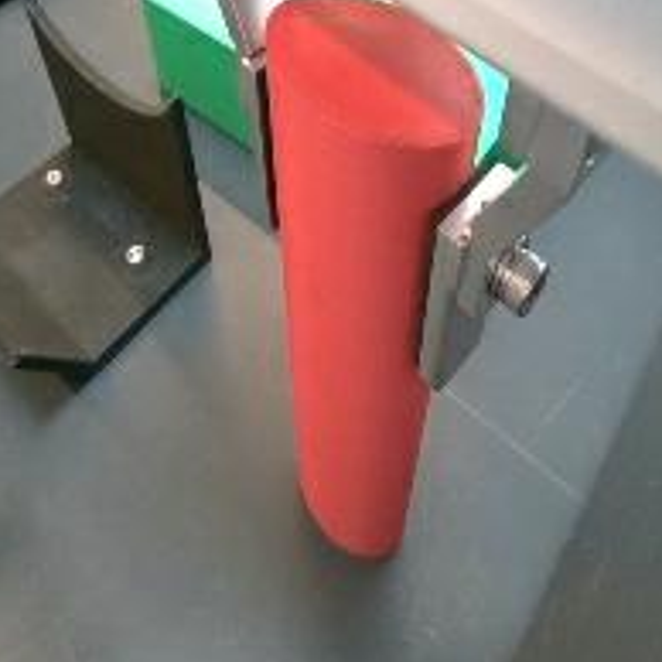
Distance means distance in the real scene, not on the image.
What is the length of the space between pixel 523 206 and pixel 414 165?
2.3 cm

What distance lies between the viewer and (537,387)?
0.833ft

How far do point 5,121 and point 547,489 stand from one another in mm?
372

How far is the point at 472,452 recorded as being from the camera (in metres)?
0.237

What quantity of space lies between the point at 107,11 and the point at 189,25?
0.486ft

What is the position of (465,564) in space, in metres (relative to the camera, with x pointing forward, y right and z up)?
(0.212, 0.055, -0.072)

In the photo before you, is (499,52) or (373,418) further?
(373,418)

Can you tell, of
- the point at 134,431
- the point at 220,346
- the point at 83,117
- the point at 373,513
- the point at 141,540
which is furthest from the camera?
the point at 83,117

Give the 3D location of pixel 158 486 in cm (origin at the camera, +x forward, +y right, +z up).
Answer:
(23.1, -7.5, -5.1)

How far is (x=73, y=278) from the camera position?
0.926 feet

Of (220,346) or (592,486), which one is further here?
(220,346)

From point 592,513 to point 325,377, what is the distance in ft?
0.418

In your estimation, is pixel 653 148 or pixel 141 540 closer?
pixel 653 148

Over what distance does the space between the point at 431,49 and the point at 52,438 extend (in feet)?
0.689

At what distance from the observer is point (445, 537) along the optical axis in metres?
0.218

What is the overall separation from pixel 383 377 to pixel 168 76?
0.281 m

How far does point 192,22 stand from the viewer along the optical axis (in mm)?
320

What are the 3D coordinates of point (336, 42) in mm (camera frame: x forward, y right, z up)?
(125, 1, 49)

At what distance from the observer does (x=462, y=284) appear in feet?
0.396

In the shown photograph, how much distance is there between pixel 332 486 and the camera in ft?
0.621

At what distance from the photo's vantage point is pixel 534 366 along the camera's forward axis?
0.853ft

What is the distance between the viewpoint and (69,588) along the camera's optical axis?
0.687ft

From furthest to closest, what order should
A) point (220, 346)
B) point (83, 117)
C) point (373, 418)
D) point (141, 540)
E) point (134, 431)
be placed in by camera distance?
point (83, 117), point (220, 346), point (134, 431), point (141, 540), point (373, 418)
